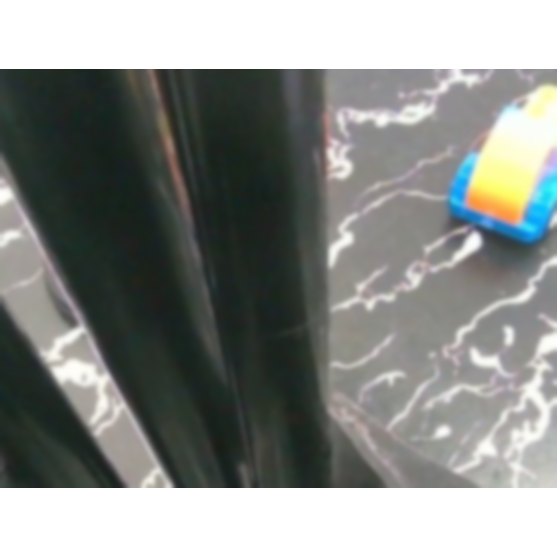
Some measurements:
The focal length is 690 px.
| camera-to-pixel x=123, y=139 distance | 6.6cm |
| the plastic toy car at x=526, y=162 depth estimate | 38.1cm |
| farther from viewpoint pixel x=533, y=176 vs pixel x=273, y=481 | Pixel x=533, y=176 |
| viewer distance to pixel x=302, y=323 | 8.4cm |
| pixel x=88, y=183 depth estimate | 6.8cm |
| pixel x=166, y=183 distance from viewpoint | 7.1cm |
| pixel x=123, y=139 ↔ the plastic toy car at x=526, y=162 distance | 35.0cm |
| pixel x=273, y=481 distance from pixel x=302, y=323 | 3.6cm |
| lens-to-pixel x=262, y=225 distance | 7.2cm |
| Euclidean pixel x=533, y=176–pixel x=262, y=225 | 33.9cm |
